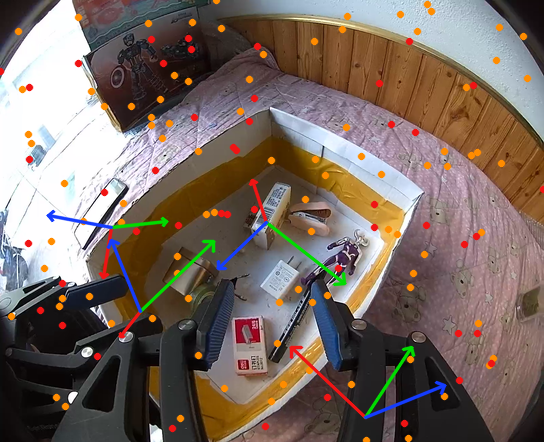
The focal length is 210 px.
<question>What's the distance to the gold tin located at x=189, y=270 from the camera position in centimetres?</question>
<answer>22.7 cm</answer>
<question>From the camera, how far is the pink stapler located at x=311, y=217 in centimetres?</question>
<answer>27.9 cm</answer>
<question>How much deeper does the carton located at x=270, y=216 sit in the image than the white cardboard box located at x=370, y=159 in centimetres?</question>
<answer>4.8 cm</answer>
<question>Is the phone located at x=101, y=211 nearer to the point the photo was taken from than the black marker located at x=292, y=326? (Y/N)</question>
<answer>N</answer>
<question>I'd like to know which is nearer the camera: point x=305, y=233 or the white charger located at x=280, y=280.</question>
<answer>The white charger located at x=280, y=280</answer>
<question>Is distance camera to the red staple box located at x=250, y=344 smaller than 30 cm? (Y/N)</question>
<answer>Y</answer>
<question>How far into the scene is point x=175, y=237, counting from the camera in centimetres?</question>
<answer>26.7 cm</answer>
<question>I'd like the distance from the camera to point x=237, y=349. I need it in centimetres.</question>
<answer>21.0 cm</answer>
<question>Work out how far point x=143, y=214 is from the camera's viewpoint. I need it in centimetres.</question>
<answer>20.2 cm</answer>
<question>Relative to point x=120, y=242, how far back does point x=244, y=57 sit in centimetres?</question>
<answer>31.8 cm</answer>
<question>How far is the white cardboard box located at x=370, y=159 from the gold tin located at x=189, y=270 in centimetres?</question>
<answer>23.7 cm</answer>
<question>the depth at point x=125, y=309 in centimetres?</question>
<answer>17.5 cm</answer>
